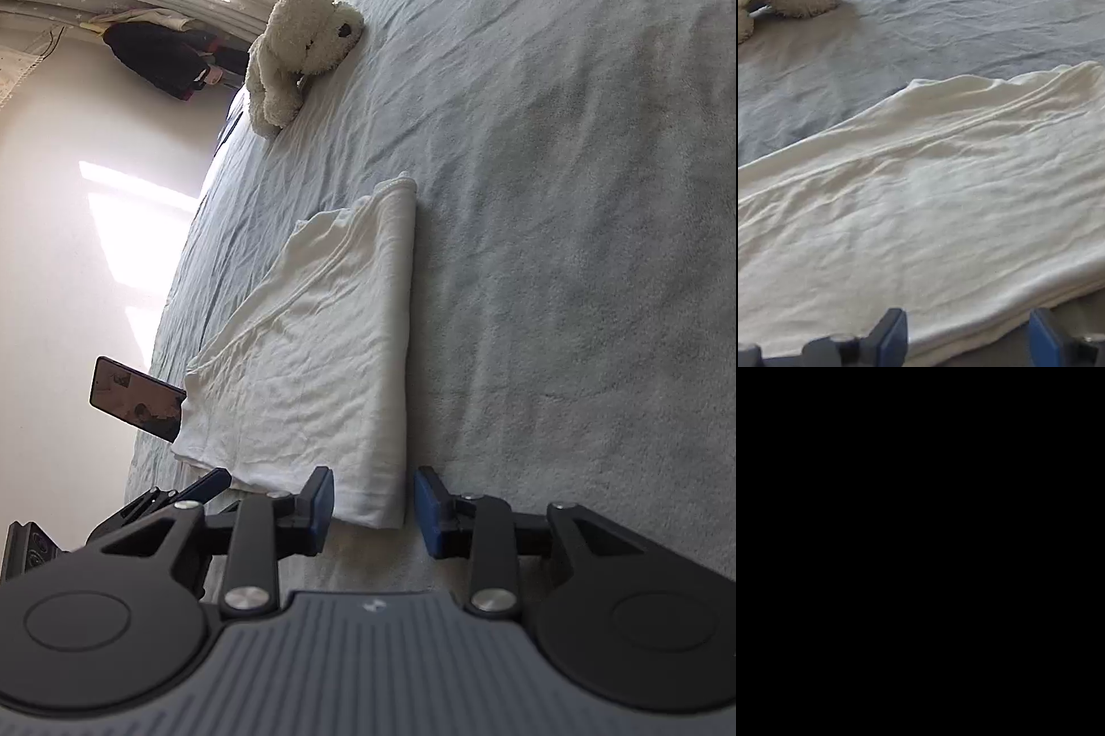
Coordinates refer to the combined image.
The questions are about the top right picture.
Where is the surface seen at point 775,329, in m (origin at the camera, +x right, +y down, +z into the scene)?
(-0.064, 0.061, 0.180)

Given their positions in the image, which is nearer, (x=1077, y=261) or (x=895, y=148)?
(x=1077, y=261)

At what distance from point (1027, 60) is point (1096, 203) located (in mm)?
181

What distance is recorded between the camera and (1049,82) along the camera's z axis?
29.7 centimetres

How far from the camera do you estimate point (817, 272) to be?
0.657 feet

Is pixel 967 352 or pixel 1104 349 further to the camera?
pixel 967 352

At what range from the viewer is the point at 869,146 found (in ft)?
0.923

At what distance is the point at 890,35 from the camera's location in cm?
43.9

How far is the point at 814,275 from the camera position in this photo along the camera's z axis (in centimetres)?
19.9

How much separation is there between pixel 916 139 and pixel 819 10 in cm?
36.6

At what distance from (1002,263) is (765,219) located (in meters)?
0.123

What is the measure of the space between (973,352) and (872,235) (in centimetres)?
7.4

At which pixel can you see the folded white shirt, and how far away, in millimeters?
[912,203], 224 millimeters

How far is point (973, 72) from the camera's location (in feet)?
1.145

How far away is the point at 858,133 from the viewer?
0.290 meters

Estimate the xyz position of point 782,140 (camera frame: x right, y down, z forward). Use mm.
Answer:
(-99, -31, 311)

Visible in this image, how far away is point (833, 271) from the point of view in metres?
0.200
